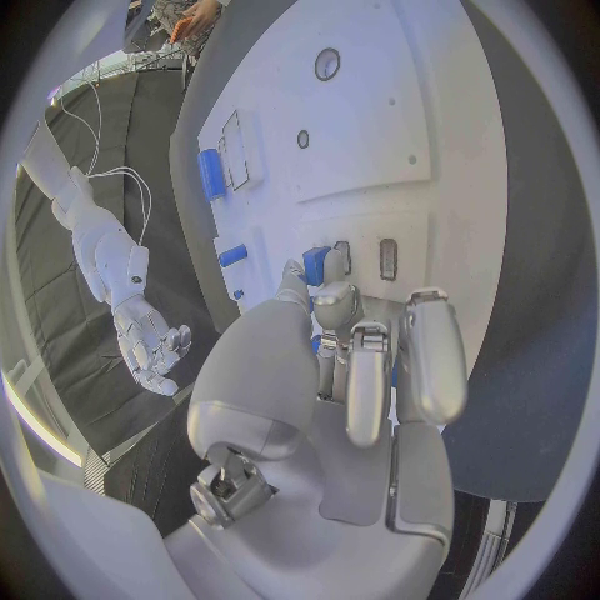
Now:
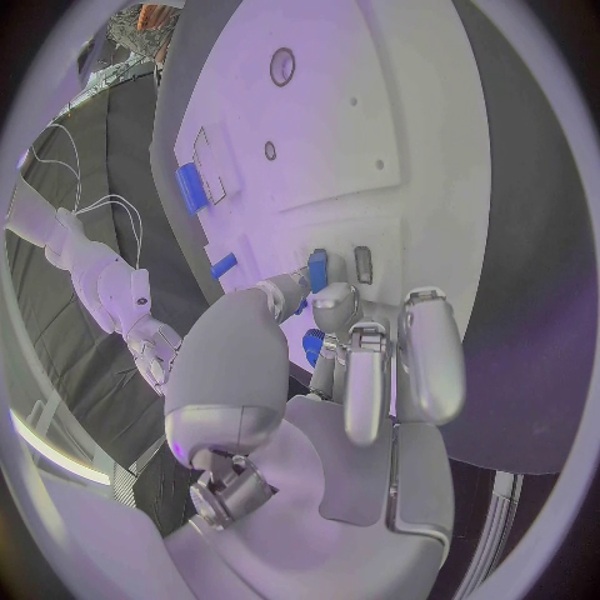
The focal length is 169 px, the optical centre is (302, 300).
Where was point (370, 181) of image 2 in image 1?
[402, 175]
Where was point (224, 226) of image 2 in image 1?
[238, 217]
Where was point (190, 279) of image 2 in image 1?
[191, 277]
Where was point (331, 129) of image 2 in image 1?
[368, 123]
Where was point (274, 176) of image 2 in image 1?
[303, 164]
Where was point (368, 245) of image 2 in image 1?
[395, 239]
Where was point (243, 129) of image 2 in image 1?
[276, 117]
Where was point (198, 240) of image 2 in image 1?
[207, 231]
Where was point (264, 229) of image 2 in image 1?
[282, 221]
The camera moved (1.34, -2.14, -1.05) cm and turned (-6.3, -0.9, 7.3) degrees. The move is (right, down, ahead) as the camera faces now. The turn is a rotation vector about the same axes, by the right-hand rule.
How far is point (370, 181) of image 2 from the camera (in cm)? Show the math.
Same point in image 1: (402, 175)
Lens distortion: too large to triangulate
Estimated depth ≈ 8.2 cm
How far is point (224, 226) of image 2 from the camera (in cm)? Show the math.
Same point in image 1: (238, 217)
Lens distortion: too large to triangulate
Estimated depth ≈ 23.0 cm
